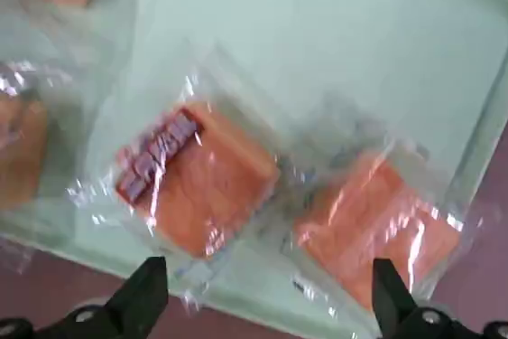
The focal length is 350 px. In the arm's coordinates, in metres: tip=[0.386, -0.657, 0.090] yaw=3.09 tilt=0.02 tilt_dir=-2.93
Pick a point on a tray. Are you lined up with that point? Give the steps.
Tray: at (319, 9)
Spot straight below the gripper: (278, 207)
Error right in the picture: about 0.028 m
Error up in the picture: about 0.133 m
Picture right, in the arm's axes = (cos(yaw), sin(yaw)) = (cos(3.09), sin(3.09)) = (-0.999, 0.052)
Picture up, in the arm's axes = (-sin(yaw), cos(yaw)) = (-0.052, -0.999)
Move = error right * picture right + error up * picture up = 0.028 * (-0.999, 0.052) + 0.133 * (-0.052, -0.999) = (-0.035, -0.131) m
Target = tip + move = (0.386, -0.657) + (-0.035, -0.131) = (0.351, -0.788) m
Length of the move = sqrt((-0.035)^2 + (-0.131)^2) = 0.136 m
Lined up (within 0.02 m)? 0.136 >= 0.02, so no
